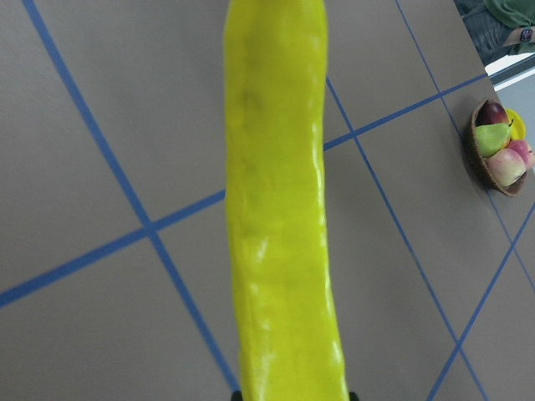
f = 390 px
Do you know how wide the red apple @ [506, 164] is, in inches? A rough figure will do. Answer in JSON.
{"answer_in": 3}
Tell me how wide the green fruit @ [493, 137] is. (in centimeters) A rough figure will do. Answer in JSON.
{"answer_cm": 7}
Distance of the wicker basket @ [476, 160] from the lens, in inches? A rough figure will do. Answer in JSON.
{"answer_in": 35}
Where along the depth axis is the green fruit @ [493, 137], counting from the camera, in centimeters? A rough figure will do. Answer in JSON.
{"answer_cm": 86}
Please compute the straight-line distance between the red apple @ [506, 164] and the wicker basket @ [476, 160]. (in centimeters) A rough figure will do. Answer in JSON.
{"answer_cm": 6}
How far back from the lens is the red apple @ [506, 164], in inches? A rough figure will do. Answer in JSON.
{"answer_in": 34}
